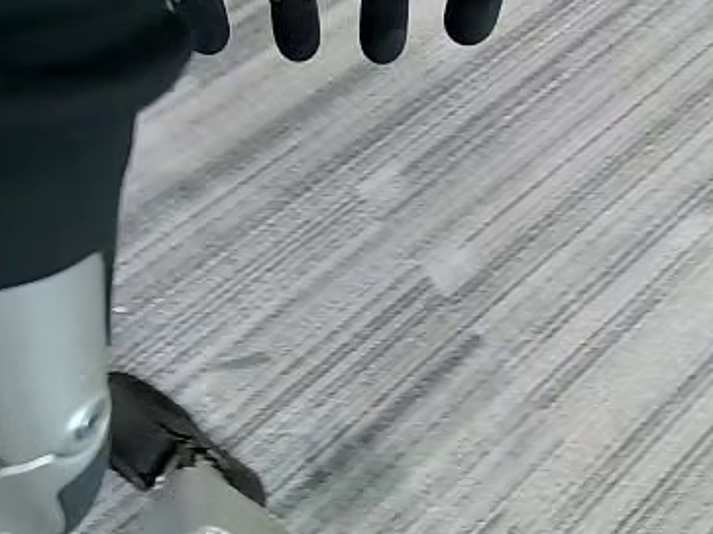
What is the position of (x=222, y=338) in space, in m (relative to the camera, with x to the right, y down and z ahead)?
(-0.115, 0.061, 0.528)

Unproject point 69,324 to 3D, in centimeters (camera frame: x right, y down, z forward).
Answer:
(-3.6, 0.7, 7.7)

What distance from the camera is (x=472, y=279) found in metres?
0.556

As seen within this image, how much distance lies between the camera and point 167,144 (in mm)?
573

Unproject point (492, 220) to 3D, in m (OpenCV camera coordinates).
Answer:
(0.125, -0.043, 0.572)

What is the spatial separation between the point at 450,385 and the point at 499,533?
4.63 inches

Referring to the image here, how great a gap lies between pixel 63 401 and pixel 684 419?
56.4 cm

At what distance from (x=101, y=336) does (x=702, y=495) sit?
0.570 m

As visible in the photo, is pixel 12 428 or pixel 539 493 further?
pixel 539 493

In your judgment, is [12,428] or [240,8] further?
[240,8]

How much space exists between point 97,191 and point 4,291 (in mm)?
17

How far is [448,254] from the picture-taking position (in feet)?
1.839

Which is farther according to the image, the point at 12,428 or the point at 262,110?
the point at 262,110

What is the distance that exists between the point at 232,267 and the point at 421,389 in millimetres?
194

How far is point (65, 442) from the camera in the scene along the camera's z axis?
103mm

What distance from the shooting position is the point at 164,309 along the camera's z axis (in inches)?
20.91

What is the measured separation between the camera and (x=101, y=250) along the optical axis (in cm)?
7.5

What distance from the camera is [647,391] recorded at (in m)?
0.543

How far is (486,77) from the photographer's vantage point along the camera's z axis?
24.22 inches

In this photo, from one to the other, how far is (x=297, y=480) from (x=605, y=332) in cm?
29.2

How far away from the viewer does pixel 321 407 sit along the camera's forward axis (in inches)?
20.52
